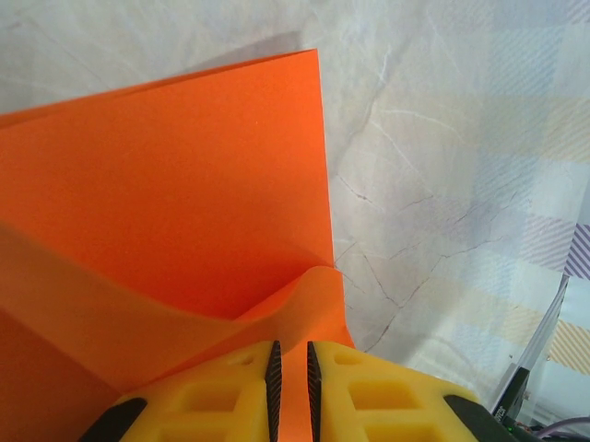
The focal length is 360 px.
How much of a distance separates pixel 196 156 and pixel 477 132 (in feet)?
0.443

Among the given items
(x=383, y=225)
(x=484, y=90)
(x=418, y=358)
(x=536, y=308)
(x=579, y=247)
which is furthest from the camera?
(x=579, y=247)

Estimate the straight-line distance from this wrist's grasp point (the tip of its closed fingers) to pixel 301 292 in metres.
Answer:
0.017

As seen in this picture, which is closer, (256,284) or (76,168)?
(76,168)

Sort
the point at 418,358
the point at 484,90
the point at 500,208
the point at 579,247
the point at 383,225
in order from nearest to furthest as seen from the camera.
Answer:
the point at 383,225, the point at 484,90, the point at 418,358, the point at 500,208, the point at 579,247

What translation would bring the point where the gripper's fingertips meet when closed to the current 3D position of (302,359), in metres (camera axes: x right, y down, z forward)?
(0.003, 0.004, 0.010)

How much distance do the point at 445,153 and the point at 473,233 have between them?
0.066 m

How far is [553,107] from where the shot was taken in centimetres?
23.5

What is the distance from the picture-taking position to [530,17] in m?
0.165

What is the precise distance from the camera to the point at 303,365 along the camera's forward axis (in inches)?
4.06

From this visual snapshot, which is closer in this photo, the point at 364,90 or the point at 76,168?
the point at 76,168

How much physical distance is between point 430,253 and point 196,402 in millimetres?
115

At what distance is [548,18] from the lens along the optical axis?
0.597 ft

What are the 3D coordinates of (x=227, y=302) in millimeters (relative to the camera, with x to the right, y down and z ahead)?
(-14, 17, 79)

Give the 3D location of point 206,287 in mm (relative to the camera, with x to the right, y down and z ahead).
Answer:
(-17, 13, 73)

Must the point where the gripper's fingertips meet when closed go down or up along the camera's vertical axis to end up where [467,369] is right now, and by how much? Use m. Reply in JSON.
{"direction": "down", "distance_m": 0.067}

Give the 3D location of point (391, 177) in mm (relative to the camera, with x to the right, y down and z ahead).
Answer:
(32, -14, 114)

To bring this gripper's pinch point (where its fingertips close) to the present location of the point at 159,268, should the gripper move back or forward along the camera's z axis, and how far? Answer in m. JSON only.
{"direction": "back", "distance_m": 0.028}

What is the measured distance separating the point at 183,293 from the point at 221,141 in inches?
1.18

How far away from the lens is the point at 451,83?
0.127 metres

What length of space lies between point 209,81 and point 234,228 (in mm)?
29

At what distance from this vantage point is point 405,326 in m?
0.151

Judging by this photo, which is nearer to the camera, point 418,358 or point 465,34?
point 465,34

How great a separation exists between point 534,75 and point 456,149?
9.2cm

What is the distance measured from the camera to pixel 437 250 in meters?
0.155

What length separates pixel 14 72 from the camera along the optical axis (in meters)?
0.045

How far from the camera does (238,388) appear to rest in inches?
2.64
